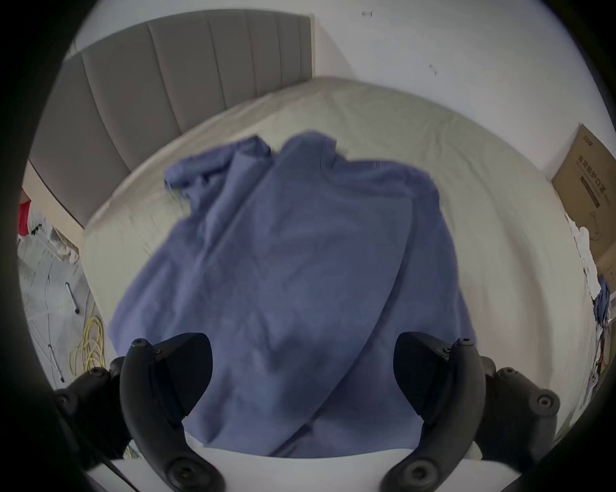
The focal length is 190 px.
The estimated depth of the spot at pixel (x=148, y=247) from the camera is 0.19 metres.
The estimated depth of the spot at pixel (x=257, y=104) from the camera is 0.43 metres.
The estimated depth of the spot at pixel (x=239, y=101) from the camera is 0.45 metres.
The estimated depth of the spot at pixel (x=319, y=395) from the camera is 0.11 metres.
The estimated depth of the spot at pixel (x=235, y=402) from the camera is 0.11 metres.
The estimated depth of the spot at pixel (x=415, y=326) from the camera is 0.14 metres.
